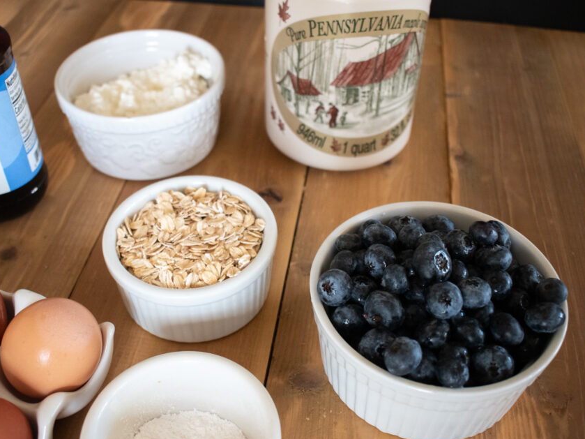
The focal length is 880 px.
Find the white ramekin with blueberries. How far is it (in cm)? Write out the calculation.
Location: (434, 318)
Endpoints: (312, 288), (558, 346)
Size in pixels = √((558 − 312)² + (346 − 288)²) = 253 px
Actual size ≈ 10.7 cm
Depth = focal length × actual size ÷ size in pixels = 880 × 10.7 ÷ 253 = 37.2 cm
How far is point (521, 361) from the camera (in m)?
0.36
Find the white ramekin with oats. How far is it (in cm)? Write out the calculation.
Location: (191, 256)
Endpoints: (108, 269), (275, 244)
Size in pixels = √((275 − 108)² + (269 − 244)²) = 169 px
Actual size ≈ 8.2 cm
Depth = focal length × actual size ÷ size in pixels = 880 × 8.2 ÷ 169 = 42.7 cm
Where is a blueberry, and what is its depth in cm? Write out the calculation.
Location: (491, 364)
Endpoints: (472, 371), (512, 358)
Size in pixels = √((512 − 472)² + (371 − 358)²) = 42 px
Actual size ≈ 1.7 cm
Depth = focal length × actual size ÷ size in pixels = 880 × 1.7 ÷ 42 = 35.6 cm
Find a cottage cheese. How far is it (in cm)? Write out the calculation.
Location: (151, 87)
Endpoints: (77, 106), (211, 70)
Size in pixels = √((211 − 77)² + (106 − 70)²) = 139 px
Actual size ≈ 8.4 cm
Depth = focal length × actual size ÷ size in pixels = 880 × 8.4 ÷ 139 = 53.2 cm
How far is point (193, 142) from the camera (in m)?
0.52
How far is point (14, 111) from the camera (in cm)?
45.6
